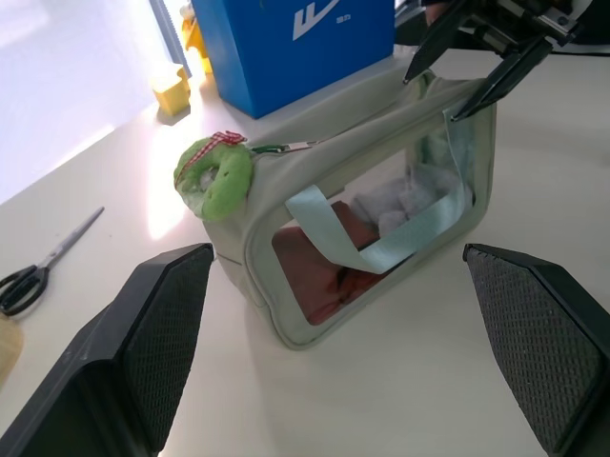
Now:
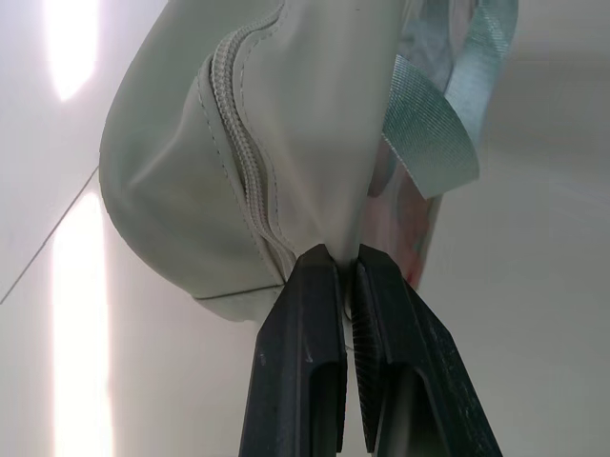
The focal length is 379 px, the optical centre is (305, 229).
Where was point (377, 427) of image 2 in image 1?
on the gripper
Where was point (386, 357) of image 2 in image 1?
on the gripper
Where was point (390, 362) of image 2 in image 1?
on the gripper
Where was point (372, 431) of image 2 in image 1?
on the gripper
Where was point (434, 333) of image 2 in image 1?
on the gripper
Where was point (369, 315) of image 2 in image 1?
on the gripper
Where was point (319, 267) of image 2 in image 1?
on the gripper
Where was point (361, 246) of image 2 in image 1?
on the gripper
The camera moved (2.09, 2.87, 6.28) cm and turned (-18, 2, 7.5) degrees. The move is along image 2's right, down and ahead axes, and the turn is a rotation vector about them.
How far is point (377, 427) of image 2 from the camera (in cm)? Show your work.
Same point in image 1: it moves with the camera, so can't triangulate
Depth by eye ≈ 6.7 cm
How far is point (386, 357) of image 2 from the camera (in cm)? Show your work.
Same point in image 1: it moves with the camera, so can't triangulate
Depth by eye ≈ 6.2 cm
